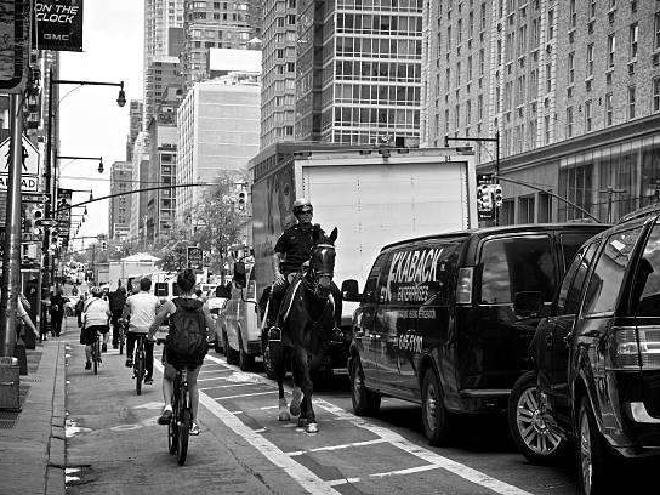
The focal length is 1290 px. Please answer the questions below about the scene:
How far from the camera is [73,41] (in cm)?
2528

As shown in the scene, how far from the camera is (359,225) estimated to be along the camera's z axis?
19.9 meters

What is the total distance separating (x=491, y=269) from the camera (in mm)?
12506

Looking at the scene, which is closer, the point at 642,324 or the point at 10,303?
the point at 642,324

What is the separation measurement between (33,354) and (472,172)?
17.6 m

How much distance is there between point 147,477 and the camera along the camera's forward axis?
11.5 meters

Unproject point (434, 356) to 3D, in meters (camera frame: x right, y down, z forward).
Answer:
(1.06, 1.09, 12.98)

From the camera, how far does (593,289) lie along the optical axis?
903 centimetres

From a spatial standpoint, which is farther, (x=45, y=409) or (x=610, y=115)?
(x=610, y=115)

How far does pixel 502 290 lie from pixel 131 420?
6289 mm

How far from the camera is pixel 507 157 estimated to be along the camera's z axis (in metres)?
78.0

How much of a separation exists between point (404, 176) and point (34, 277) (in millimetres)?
36354

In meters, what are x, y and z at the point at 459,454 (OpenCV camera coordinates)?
(1.25, 2.00, 12.46)

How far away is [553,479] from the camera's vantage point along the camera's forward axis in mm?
10706

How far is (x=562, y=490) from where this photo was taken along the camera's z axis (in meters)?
10.1

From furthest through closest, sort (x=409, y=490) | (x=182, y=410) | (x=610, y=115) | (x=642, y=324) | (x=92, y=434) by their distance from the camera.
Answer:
1. (x=610, y=115)
2. (x=92, y=434)
3. (x=182, y=410)
4. (x=409, y=490)
5. (x=642, y=324)

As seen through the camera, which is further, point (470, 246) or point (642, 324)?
point (470, 246)

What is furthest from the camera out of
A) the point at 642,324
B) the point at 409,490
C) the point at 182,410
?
the point at 182,410

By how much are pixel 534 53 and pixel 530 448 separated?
66913mm

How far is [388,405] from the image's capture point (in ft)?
60.3

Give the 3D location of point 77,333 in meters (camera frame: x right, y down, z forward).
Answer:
(-11.56, 3.91, 59.07)

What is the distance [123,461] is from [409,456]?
2797mm

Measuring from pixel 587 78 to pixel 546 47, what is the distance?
716cm
